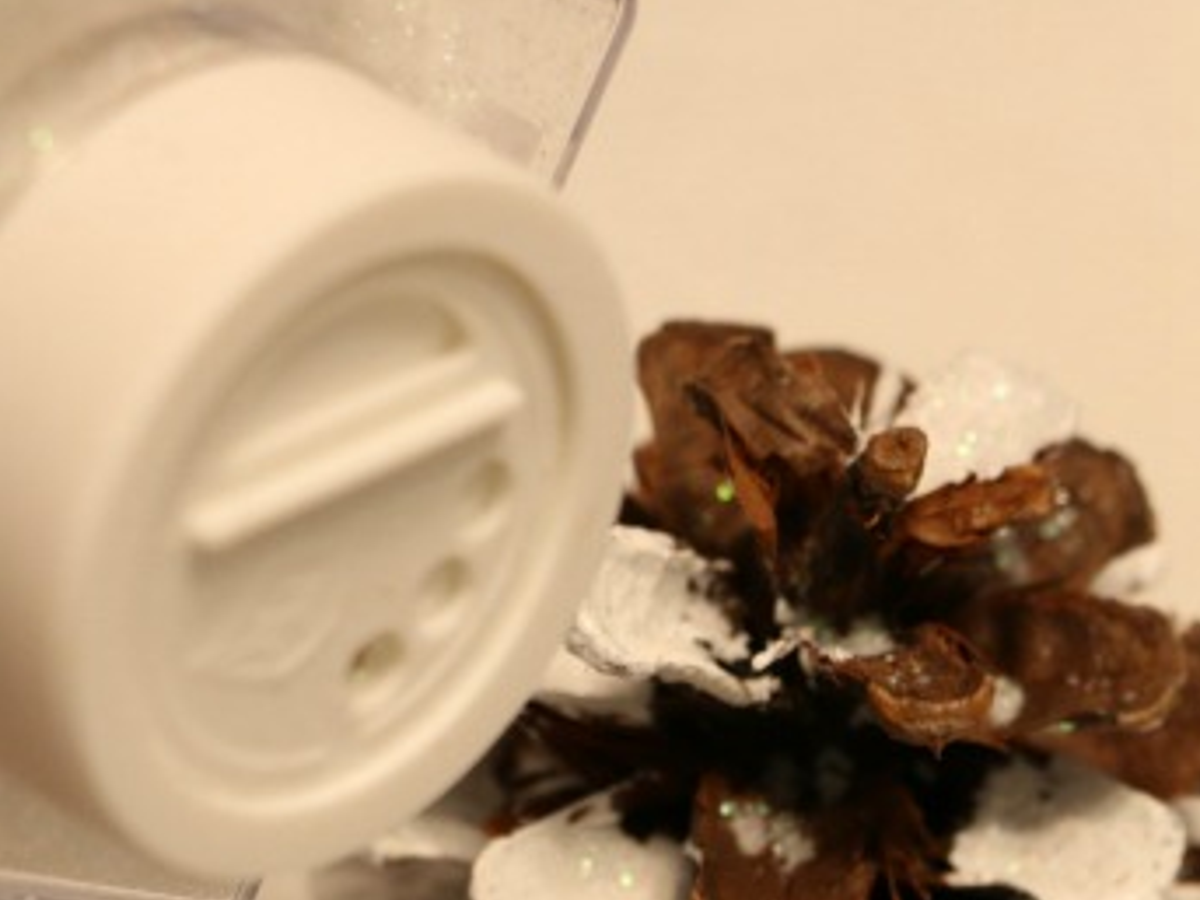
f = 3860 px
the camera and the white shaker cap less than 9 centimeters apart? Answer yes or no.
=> No
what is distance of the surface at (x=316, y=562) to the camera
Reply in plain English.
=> The depth of the surface at (x=316, y=562) is 19.7 centimeters.
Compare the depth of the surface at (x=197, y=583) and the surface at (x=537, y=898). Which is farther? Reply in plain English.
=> Given the surface at (x=197, y=583) and the surface at (x=537, y=898), the farther one from the lens is the surface at (x=537, y=898).
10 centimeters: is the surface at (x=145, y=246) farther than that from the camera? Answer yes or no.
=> Yes
